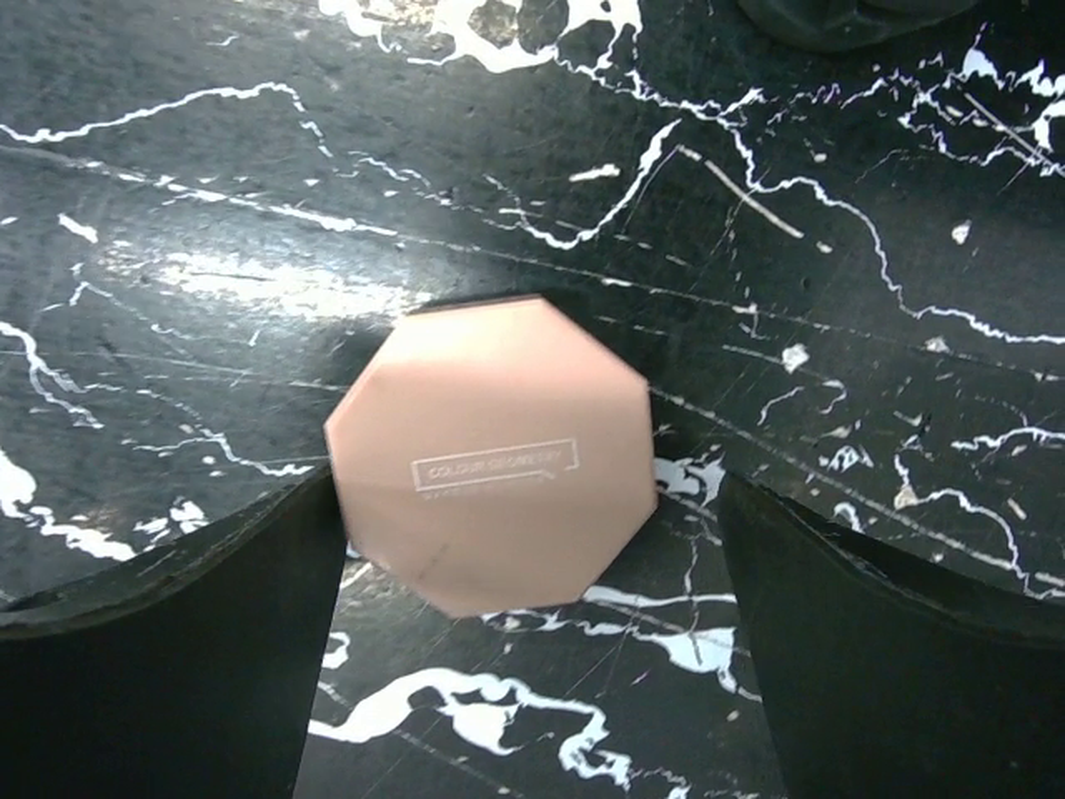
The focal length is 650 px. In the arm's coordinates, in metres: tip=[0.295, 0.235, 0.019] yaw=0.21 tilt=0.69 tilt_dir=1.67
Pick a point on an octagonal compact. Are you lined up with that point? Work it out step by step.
Octagonal compact: at (490, 436)
Where the gripper would land if it went straight down: (531, 491)
Offset right in the picture ≈ -0.009 m
Offset up in the picture ≈ 0.018 m
Picture right, in the arm's axes = (cos(yaw), sin(yaw)) = (cos(0.21), sin(0.21)) = (0.978, 0.208)
Picture up, in the arm's axes = (-sin(yaw), cos(yaw)) = (-0.208, 0.978)
Move = offset right × picture right + offset up × picture up = -0.009 × (0.978, 0.208) + 0.018 × (-0.208, 0.978) = (-0.013, 0.016) m
New position = tip + move = (0.295, 0.235) + (-0.013, 0.016) = (0.282, 0.251) m
Length of the move = √((-0.013)² + 0.016²) = 0.021 m
Lined up (within 0.02 m)? 0.021 ≥ 0.02, so no
